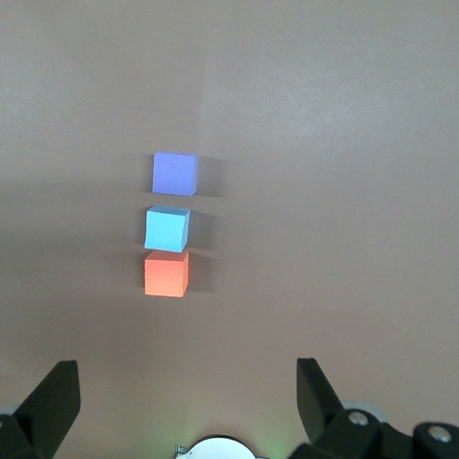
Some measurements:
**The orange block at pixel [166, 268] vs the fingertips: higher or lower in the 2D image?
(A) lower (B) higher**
(B)

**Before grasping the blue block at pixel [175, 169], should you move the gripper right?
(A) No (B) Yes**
(A)

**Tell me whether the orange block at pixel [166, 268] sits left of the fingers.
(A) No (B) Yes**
(B)

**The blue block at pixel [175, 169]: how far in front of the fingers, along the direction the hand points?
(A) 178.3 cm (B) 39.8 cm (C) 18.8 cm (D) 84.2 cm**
(B)

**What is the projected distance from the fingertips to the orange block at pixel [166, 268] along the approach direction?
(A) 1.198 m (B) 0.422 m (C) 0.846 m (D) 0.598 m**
(B)

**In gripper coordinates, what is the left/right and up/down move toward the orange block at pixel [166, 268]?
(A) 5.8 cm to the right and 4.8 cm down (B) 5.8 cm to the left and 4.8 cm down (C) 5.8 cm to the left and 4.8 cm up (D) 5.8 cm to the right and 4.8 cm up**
(B)

